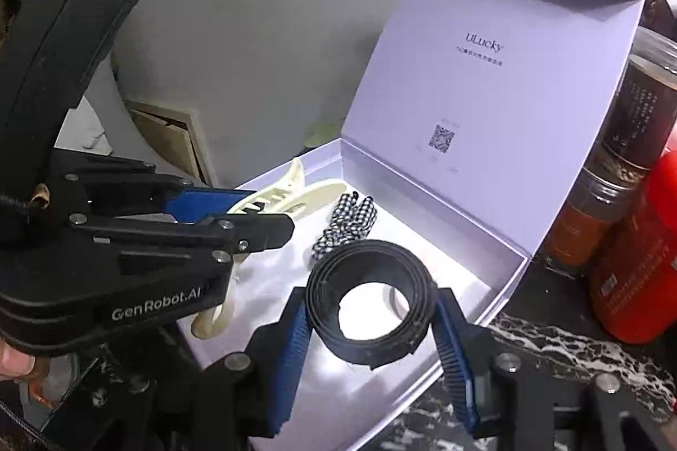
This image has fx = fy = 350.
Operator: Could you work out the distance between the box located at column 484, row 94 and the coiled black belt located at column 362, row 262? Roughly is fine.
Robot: 19 centimeters
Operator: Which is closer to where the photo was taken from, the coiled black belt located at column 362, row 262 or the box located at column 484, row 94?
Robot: the coiled black belt
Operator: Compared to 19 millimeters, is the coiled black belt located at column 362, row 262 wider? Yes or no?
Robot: yes
